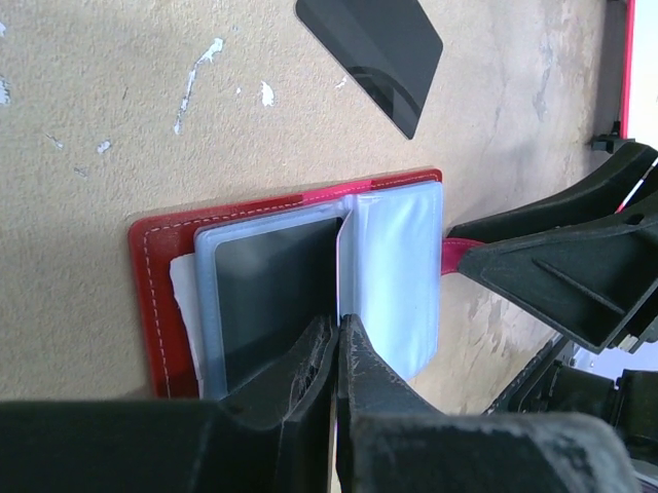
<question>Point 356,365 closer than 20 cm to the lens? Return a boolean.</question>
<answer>True</answer>
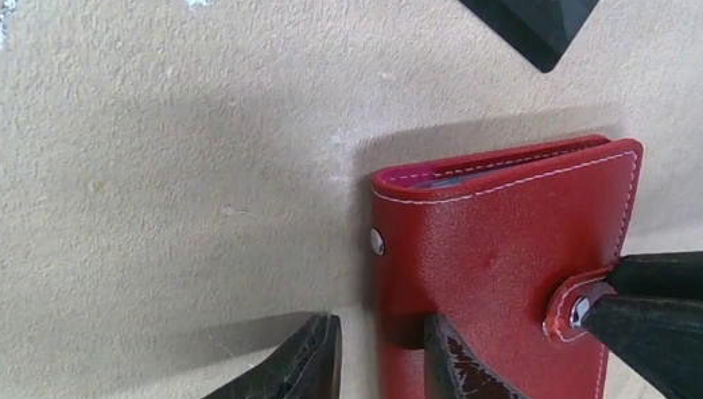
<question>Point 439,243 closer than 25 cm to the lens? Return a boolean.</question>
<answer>True</answer>
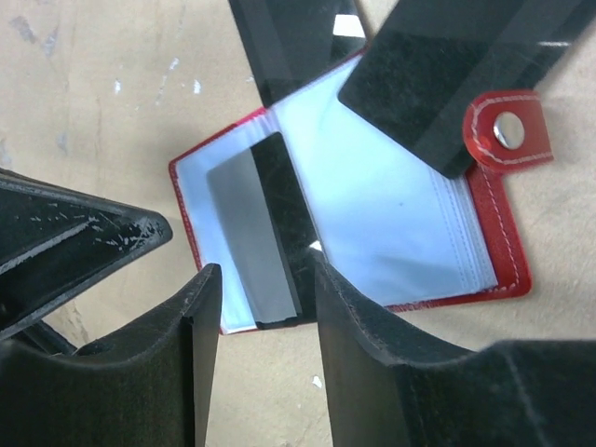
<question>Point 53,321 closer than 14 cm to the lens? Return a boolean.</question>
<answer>False</answer>
